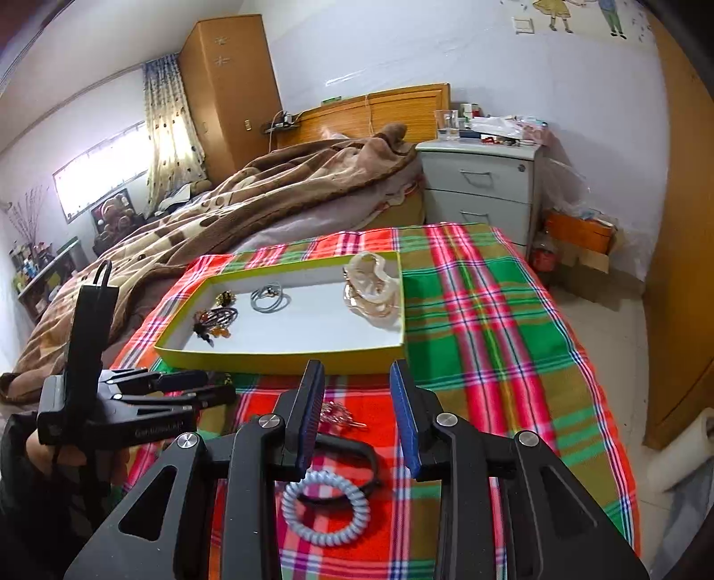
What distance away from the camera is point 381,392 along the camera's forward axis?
0.682 ft

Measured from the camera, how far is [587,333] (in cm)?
71.9

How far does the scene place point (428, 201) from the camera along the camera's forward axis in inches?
36.14

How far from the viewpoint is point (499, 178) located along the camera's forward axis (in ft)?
2.286

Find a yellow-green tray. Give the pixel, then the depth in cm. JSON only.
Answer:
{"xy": [276, 357], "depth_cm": 21.9}

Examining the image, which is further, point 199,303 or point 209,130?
point 209,130

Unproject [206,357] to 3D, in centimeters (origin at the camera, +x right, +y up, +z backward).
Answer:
(-14.5, -5.7, -23.7)

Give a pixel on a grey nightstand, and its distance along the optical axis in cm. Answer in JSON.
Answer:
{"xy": [482, 187], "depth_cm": 75.2}

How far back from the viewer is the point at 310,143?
4.322 ft

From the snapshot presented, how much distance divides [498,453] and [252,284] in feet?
1.170

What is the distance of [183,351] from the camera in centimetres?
23.8

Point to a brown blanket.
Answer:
[268, 192]

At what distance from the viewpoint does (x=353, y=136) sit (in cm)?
141.1

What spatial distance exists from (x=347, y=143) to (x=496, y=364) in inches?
48.41

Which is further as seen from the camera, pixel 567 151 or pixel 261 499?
pixel 567 151

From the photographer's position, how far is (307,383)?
99 millimetres

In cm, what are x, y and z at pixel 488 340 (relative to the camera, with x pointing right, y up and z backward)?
(11.9, -3.7, -22.4)

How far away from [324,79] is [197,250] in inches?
64.20

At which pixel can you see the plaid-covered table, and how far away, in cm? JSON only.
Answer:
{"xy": [491, 312], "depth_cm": 24.8}

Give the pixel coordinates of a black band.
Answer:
(352, 450)

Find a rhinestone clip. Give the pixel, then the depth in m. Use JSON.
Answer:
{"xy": [336, 412], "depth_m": 0.199}

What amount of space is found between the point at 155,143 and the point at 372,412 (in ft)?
9.205

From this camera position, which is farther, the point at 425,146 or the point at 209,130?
the point at 209,130
